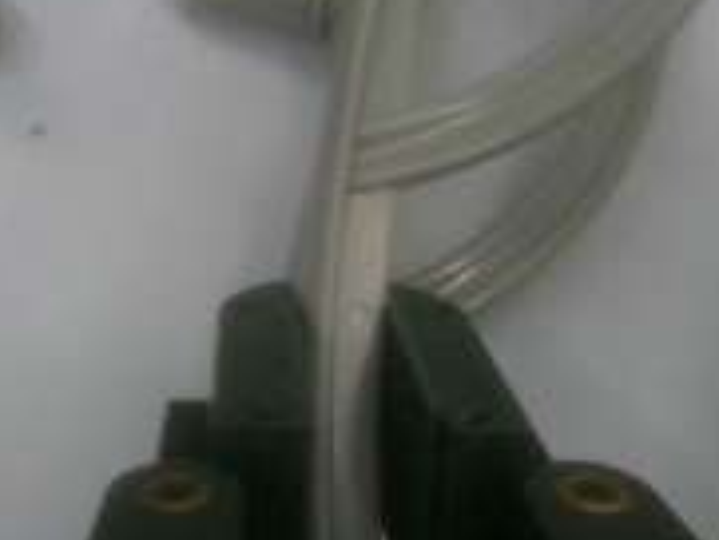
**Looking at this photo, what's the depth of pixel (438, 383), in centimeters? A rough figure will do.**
8 cm

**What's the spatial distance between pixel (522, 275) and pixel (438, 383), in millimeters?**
46 mm

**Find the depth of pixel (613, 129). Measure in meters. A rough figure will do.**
0.13 m

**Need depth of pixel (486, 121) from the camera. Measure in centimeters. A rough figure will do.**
10 cm

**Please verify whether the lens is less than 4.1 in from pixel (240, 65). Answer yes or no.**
no

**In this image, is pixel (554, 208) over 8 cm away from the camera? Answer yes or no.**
yes

